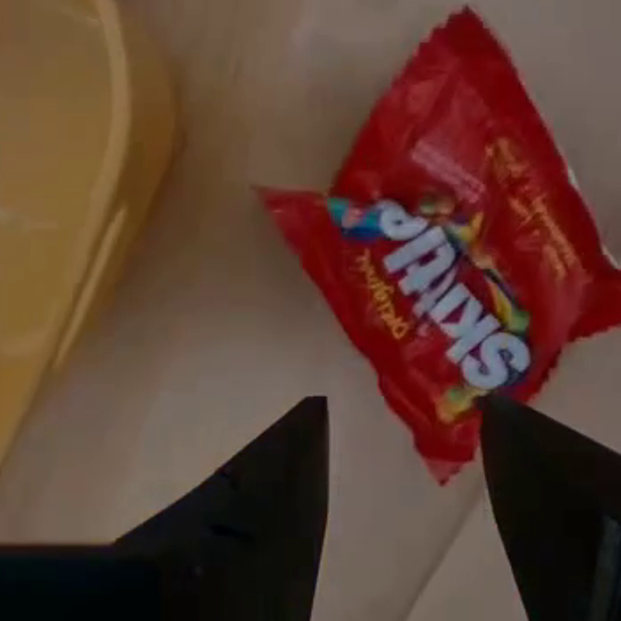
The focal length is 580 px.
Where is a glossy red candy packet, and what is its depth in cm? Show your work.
Location: (466, 273)
Edge pixels: (374, 111), (542, 381)
Size in the image = sqrt((542 - 374)**2 + (381 - 111)**2) = 318 px
Physical size ~ 6.8 cm
Depth = focal length * physical size / size in the image = 580 * 6.8 / 318 = 12.4 cm
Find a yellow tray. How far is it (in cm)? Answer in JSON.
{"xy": [0, 144], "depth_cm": 12.9}
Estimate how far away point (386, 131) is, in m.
0.118
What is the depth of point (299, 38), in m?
0.124
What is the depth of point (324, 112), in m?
0.129
